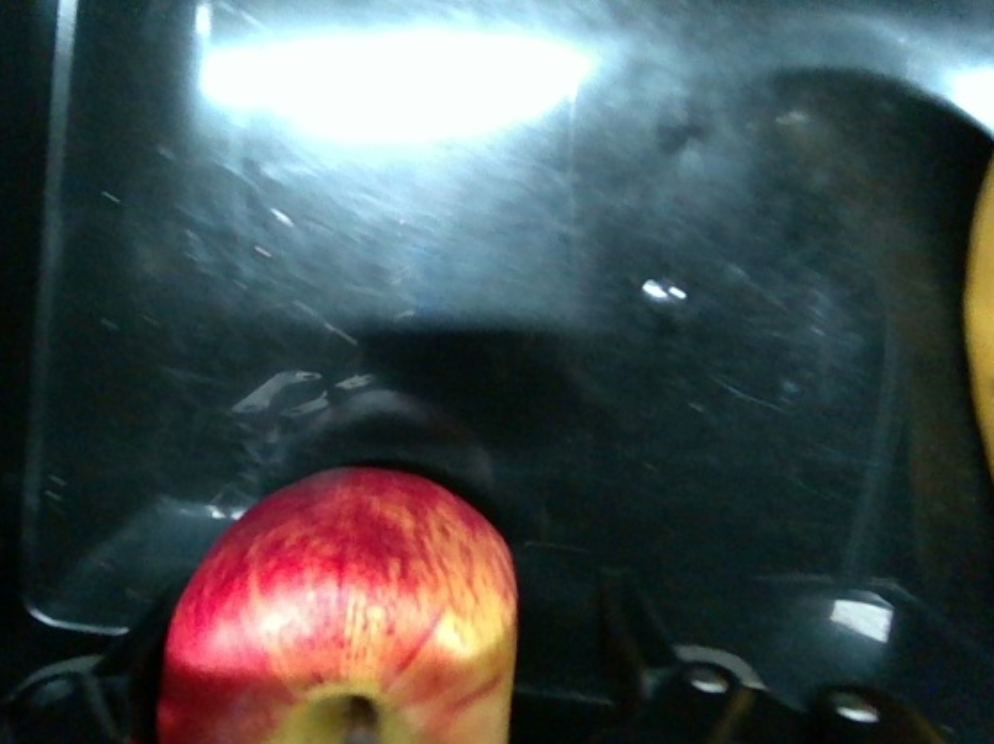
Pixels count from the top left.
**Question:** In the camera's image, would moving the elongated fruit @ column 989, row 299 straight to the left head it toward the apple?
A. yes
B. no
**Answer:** A

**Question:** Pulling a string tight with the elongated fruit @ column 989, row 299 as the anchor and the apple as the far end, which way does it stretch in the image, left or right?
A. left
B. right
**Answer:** A

